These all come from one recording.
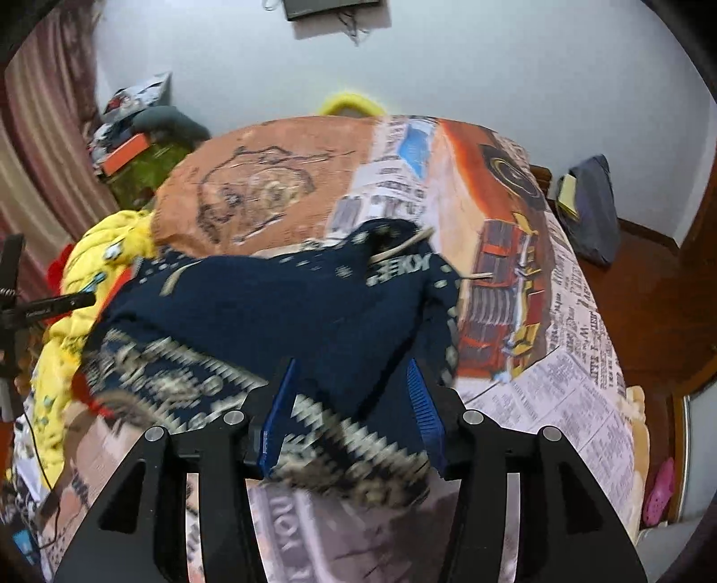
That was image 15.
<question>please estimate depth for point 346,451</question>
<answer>About 13.7cm.</answer>
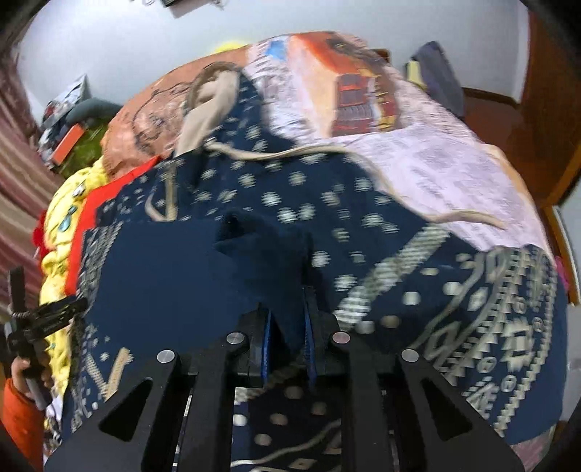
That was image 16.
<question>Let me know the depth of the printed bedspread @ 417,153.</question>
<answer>I'd estimate 17.3cm.</answer>
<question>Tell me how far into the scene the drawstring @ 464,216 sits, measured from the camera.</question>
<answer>Around 12.5cm.</answer>
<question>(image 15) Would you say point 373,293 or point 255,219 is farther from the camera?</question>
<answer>That's point 255,219.</answer>
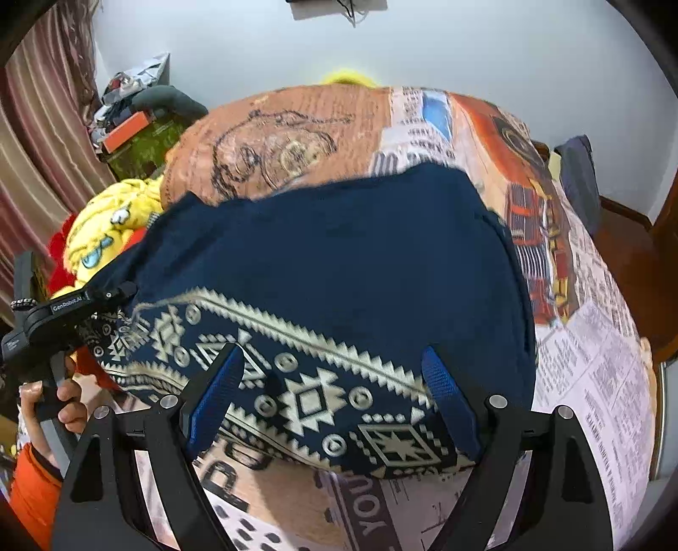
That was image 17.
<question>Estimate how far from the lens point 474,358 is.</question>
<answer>Around 11.7cm.</answer>
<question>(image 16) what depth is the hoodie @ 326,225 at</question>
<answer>About 14.5cm from the camera.</answer>
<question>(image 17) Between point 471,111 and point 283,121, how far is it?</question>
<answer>My estimate is 35.2cm.</answer>
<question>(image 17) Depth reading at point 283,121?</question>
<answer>41.7cm from the camera.</answer>
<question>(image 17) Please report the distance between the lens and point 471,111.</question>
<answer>Estimated at 35.2cm.</answer>
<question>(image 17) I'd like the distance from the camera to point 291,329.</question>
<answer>I'd estimate 14.8cm.</answer>
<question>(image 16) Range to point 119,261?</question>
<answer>I'd estimate 20.0cm.</answer>
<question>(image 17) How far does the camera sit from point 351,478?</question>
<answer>Roughly 12.2cm from the viewpoint.</answer>
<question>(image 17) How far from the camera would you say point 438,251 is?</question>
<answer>15.4cm from the camera.</answer>
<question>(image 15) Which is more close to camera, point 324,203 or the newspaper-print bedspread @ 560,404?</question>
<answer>The newspaper-print bedspread @ 560,404 is closest.</answer>
